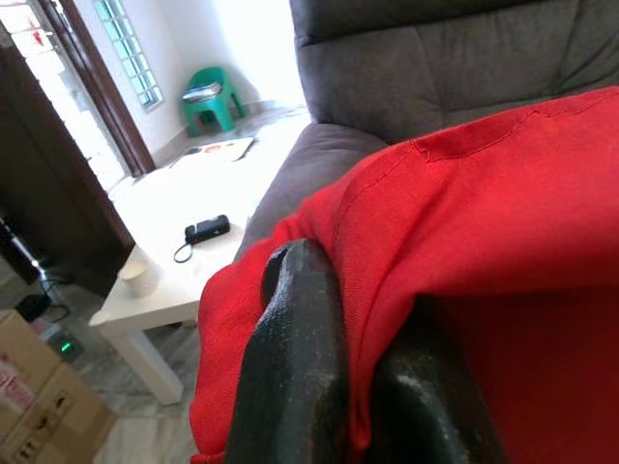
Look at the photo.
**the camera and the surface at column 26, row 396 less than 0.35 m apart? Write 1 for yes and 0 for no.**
0

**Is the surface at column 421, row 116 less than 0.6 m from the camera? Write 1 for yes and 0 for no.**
0

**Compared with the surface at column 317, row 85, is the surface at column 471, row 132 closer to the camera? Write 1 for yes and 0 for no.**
1

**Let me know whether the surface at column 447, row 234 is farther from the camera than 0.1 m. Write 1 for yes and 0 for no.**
0

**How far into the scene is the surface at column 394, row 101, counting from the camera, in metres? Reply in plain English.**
Looks like 0.834 m.

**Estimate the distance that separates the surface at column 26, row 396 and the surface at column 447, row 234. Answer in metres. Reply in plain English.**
The distance is about 1.019 m.

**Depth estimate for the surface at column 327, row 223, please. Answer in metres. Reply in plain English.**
Roughly 0.081 m.

